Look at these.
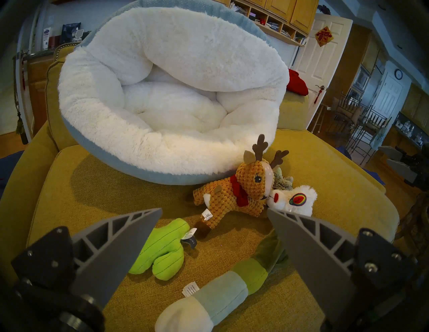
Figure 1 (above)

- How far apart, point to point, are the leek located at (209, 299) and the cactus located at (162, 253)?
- The distance is about 8.6 centimeters.
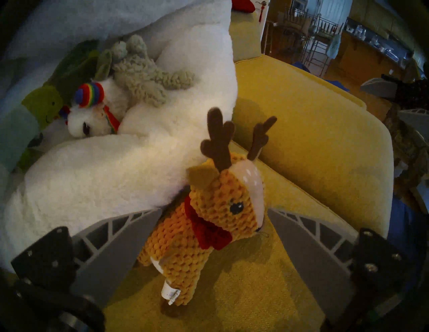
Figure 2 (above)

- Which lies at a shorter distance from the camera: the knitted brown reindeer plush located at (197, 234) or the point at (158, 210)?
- Looks like the point at (158, 210).
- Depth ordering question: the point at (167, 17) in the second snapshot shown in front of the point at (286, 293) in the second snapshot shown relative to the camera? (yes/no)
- No
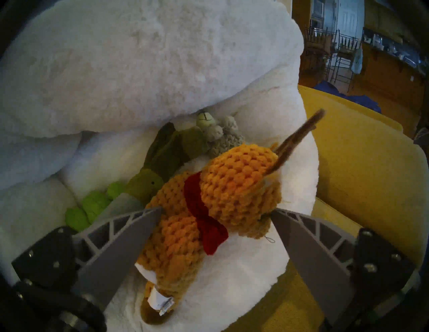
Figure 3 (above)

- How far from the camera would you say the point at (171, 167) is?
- Around 19.1 centimeters.
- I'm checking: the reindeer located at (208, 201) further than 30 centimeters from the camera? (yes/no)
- No
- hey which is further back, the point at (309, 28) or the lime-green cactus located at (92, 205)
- The point at (309, 28) is farther.
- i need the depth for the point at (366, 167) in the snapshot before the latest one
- Depth: 32.4 centimeters.
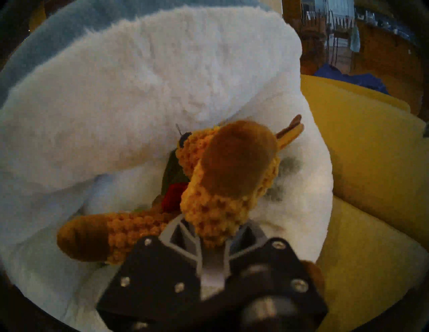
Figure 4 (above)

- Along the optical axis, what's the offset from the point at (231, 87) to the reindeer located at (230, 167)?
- Estimated -7.7 centimeters.
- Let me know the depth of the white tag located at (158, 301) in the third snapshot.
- It's about 10.5 centimeters away.
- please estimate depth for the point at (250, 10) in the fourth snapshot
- I'd estimate 11.8 centimeters.
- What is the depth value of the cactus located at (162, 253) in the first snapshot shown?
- Depth: 21.1 centimeters.
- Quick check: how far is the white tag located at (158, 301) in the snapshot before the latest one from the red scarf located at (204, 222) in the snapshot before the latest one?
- About 7.0 centimeters.
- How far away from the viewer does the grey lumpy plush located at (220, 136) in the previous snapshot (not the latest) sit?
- 20.8 centimeters, roughly.
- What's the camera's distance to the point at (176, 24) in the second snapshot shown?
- About 21.8 centimeters.
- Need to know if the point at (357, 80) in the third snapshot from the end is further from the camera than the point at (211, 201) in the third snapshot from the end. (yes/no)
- Yes
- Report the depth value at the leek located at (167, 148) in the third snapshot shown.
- Close to 19.4 centimeters.
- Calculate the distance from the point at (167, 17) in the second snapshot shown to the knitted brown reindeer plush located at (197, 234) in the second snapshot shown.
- Somewhere around 30.3 centimeters.
